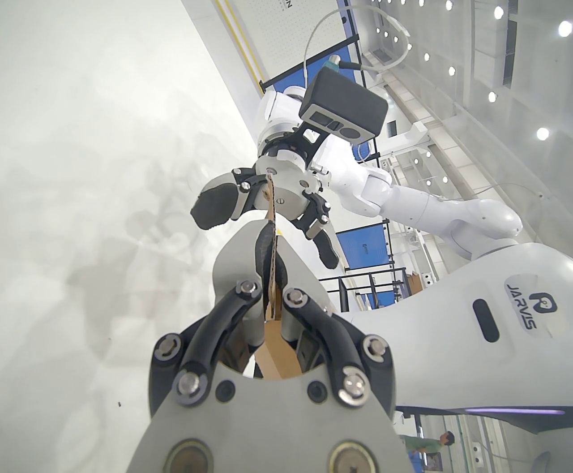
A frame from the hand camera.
(1) How far does pixel (x=187, y=18) lie from the point of view of this shot?
Solution: about 41.8 cm
(2) Depth to pixel (x=50, y=353), please.
Solution: about 15.7 cm
(3) Which one is more in the foreground, pixel (x=244, y=26) or pixel (x=463, y=42)?
Solution: pixel (x=244, y=26)
(4) Would you say pixel (x=436, y=423) sits under 150 cm away from the camera? Return a boolean.
Solution: false
(5) What's the depth to pixel (x=214, y=361)?
Solution: about 6.5 cm
(6) Need depth of pixel (x=143, y=28) from the camera.
Solution: about 30.7 cm
